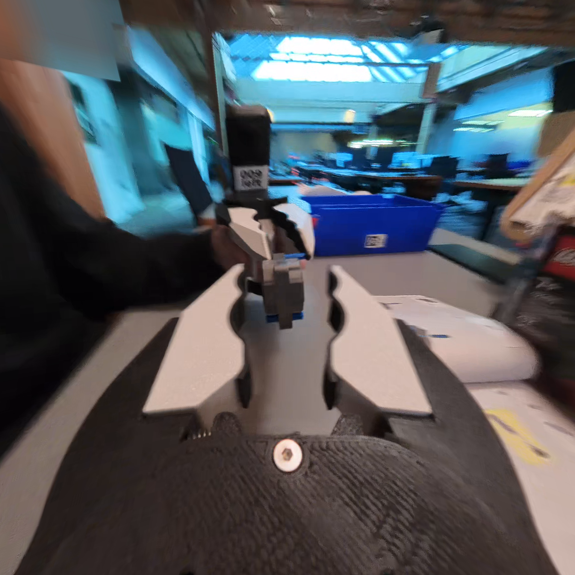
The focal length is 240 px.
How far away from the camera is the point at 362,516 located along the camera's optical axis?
4.2 cm

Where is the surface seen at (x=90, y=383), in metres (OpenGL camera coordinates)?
(-0.181, -0.088, -0.221)

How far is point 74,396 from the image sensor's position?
0.209 metres

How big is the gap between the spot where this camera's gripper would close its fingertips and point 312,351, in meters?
0.142

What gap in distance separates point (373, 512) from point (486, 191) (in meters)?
2.466

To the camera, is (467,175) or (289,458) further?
(467,175)

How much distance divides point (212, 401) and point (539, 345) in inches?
11.20

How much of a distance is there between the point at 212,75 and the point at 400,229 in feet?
17.637

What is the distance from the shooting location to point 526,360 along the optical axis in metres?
0.208

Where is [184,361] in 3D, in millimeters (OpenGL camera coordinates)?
(-31, -23, -74)

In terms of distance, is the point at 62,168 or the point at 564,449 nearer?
the point at 564,449

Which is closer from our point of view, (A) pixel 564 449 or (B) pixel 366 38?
(A) pixel 564 449

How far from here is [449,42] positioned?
4.093m

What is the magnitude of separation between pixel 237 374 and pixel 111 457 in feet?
0.105

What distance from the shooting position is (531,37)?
4.310 meters

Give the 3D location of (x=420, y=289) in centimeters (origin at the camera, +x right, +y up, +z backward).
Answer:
(21.8, -0.3, -39.6)

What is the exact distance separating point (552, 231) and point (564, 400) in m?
0.141

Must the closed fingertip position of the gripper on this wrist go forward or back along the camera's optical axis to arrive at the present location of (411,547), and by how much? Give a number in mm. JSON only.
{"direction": "back", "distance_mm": 114}

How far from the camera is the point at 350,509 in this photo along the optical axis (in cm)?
4.3

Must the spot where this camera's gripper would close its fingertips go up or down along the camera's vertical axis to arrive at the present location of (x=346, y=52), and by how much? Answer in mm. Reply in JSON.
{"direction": "up", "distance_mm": 4779}

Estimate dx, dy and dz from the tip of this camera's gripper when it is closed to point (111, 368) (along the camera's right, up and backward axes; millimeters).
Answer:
(-174, -94, -86)

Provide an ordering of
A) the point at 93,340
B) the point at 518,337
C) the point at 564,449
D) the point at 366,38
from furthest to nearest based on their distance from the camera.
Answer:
the point at 366,38 → the point at 93,340 → the point at 518,337 → the point at 564,449

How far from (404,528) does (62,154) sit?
961 millimetres

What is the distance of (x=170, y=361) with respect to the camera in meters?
0.074

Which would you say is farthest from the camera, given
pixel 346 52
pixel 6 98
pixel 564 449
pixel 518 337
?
pixel 346 52

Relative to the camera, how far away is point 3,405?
7.57 inches

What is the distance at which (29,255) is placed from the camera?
246 millimetres
